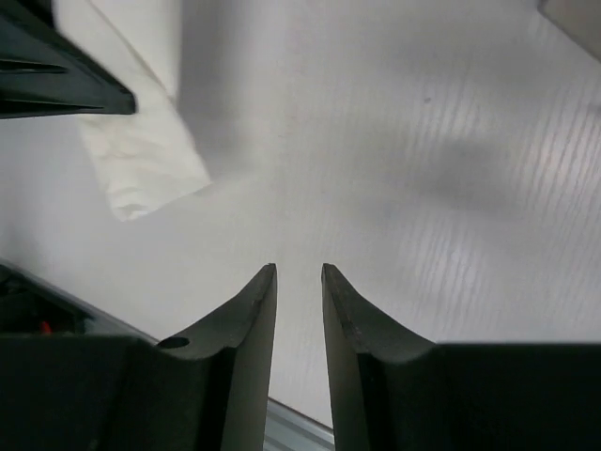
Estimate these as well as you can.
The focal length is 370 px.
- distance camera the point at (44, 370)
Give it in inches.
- 1.3in
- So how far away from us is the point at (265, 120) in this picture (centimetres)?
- 24.4cm
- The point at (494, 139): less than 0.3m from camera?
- yes
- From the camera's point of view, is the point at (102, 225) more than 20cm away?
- yes
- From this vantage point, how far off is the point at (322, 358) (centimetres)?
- 27.8cm
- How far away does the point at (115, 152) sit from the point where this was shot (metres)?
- 0.217m
